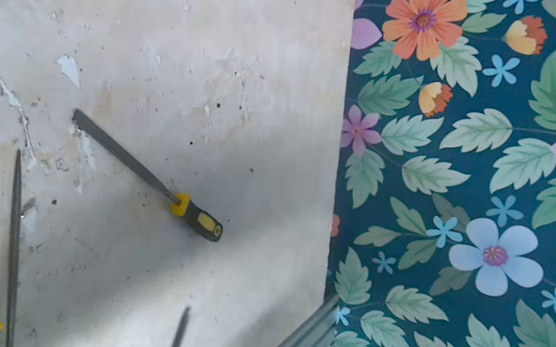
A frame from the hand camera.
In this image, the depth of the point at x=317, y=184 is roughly 24 inches.
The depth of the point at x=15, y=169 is 9 inches.
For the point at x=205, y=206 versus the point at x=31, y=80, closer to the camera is the point at x=31, y=80.
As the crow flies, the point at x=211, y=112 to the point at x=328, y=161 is 11 inches.
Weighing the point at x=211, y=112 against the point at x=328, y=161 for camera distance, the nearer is the point at x=211, y=112.
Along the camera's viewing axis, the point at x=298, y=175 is 22 inches out.
